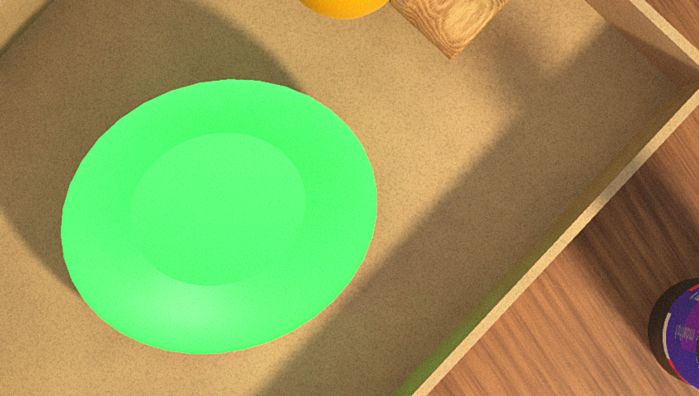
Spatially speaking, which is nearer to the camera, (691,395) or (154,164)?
(154,164)

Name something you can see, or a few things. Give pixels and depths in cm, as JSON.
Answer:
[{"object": "plate", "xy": [218, 216], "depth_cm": 78.2}]

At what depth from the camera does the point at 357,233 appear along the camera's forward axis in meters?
0.80

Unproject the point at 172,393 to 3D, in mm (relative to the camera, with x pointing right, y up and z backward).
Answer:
(-99, -109, -816)

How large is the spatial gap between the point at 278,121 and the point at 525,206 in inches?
6.14

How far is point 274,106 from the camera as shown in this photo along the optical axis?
0.75m

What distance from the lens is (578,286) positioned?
0.82 m

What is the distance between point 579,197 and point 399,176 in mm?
100

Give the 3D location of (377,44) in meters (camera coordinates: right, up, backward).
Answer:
(0.015, 0.086, -0.819)

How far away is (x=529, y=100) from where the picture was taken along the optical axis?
0.82 metres

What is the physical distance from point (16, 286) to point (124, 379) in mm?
80

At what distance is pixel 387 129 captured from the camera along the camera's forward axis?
0.82 metres

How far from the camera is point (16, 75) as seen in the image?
32.23 inches

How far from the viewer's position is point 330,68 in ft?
2.69

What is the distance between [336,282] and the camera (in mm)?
808

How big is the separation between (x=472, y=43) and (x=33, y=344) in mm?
298

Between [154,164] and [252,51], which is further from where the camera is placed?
[252,51]

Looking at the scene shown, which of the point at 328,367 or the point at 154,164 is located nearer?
the point at 154,164
